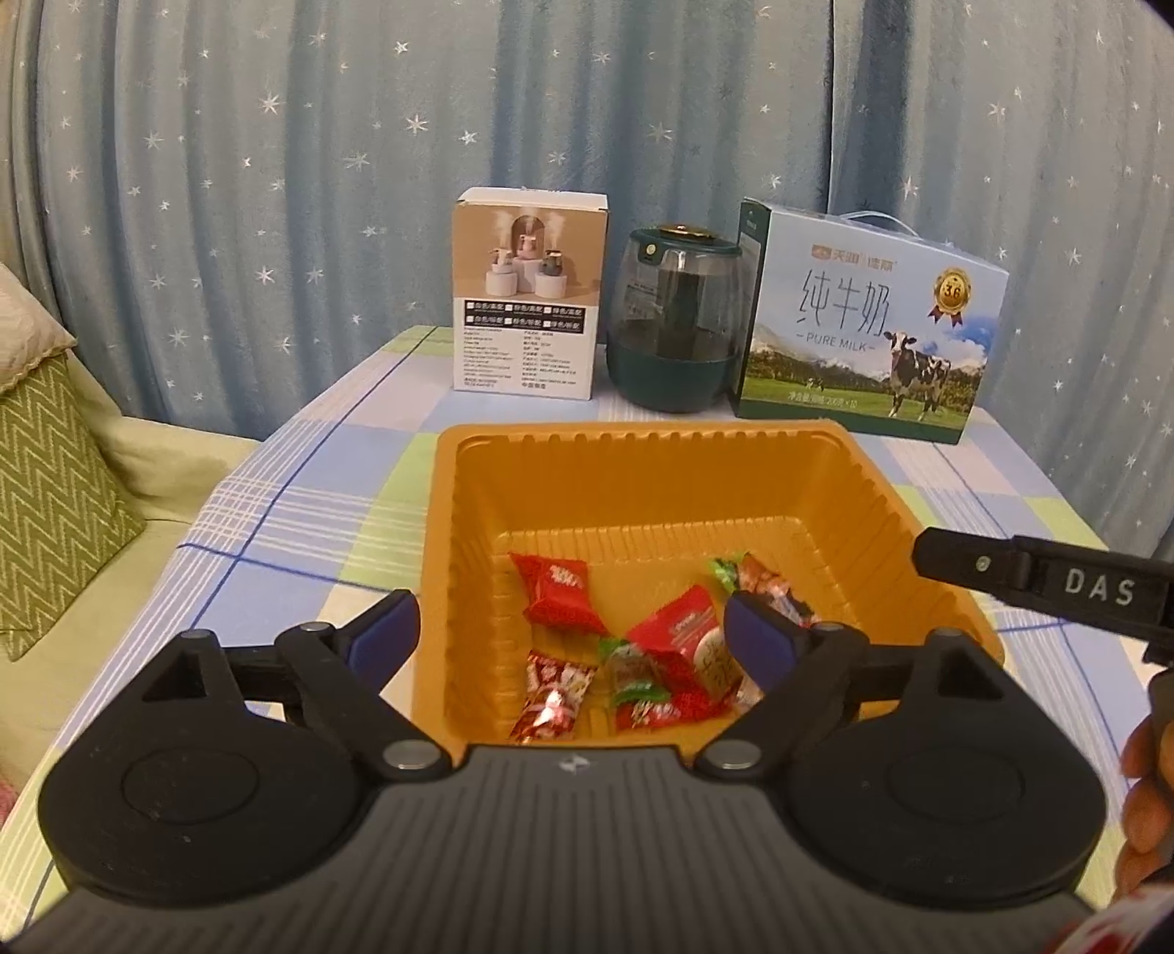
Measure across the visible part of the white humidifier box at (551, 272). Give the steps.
Physical size ~ 4.4 cm
Opposite edges: (551, 249), (551, 299)
Size in pixels = 299 - 249 = 50 px
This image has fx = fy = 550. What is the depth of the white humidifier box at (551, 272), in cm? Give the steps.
Depth = focal length * physical size / size in pixels = 550 * 4.4 / 50 = 48.4 cm
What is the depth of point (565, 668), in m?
0.248
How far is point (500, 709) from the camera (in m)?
0.244
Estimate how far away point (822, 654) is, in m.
0.085
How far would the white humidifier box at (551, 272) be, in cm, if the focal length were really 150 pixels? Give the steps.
Depth = focal length * physical size / size in pixels = 150 * 4.4 / 50 = 13.2 cm
